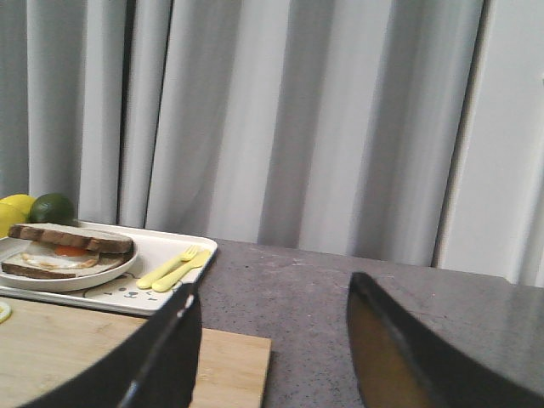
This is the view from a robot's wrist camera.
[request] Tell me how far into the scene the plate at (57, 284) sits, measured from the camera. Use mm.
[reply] Around 504 mm.
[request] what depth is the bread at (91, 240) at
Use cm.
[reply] Around 56.4 cm.
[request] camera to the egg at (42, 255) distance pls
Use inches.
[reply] Around 22.3 in.
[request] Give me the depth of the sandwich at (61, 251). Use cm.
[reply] Around 57.5 cm.
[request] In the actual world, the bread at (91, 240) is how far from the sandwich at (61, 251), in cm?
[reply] Around 4.9 cm.
